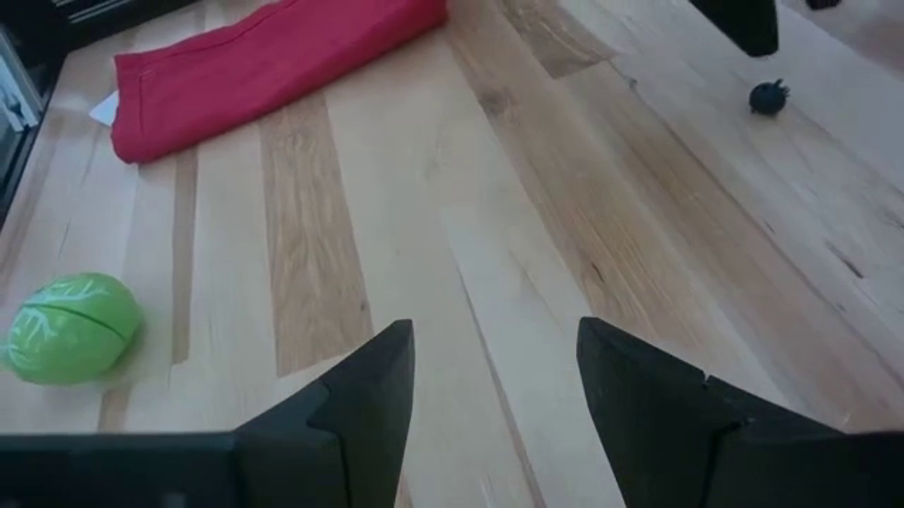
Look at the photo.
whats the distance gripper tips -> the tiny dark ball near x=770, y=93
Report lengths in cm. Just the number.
19.0
